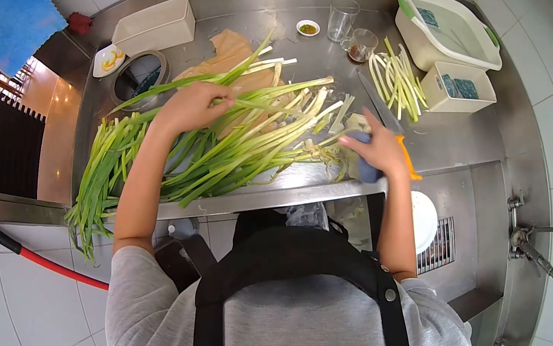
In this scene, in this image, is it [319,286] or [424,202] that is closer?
[319,286]

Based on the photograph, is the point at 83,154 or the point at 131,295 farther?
the point at 83,154

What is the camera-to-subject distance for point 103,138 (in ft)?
1.806

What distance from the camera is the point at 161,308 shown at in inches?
7.92

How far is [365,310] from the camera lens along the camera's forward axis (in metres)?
0.198

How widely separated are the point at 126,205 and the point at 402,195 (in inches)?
17.40

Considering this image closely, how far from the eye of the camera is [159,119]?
0.961 feet

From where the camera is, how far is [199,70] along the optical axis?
0.595 m

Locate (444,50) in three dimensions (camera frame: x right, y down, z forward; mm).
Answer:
(464, -344, 449)

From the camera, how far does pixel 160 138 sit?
0.291 meters

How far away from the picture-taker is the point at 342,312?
0.193 metres

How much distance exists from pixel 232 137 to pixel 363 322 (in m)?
0.490

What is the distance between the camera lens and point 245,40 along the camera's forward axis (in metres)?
0.629

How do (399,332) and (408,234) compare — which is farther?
(408,234)

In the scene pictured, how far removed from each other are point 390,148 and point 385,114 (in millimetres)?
290

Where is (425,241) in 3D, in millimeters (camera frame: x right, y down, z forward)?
(557, 250, 715)

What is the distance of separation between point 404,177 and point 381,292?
204 mm

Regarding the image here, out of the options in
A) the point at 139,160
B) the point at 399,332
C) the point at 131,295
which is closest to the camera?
the point at 399,332

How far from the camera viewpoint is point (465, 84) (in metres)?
0.564

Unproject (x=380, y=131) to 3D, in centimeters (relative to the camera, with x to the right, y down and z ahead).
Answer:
(18.4, -7.4, 37.9)

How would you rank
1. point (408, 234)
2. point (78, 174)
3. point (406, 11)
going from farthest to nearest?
point (78, 174) > point (406, 11) > point (408, 234)

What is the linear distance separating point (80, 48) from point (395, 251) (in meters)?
1.111

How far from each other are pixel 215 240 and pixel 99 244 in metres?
0.758
